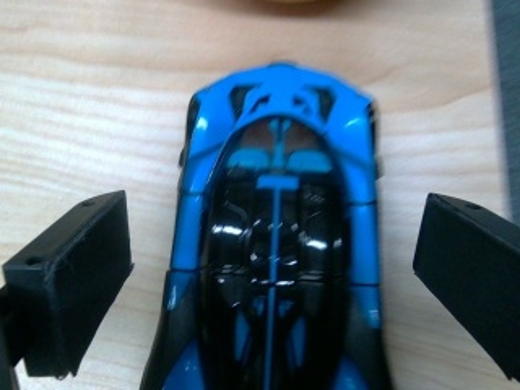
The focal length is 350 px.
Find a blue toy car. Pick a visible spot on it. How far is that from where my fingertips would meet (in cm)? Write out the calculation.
Where the fingertips would meet: at (264, 215), depth ≈ 11.2 cm
Blue toy car: at (268, 325), depth ≈ 8.4 cm
Forward = object depth - fingertip depth = 8.4 - 11.2 = -2.8 cm
Right of the fingertips ≈ -0.1 cm
Down from the fingertips ≈ 2.5 cm
Total distance = sqrt(forward^2 + right^2 + down^2) = sqrt((-2.8)^2 + (-0.1)^2 + 2.5^2) = 3.8 cm
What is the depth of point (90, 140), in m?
0.154
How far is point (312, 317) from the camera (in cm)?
8.5
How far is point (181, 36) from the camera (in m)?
0.173
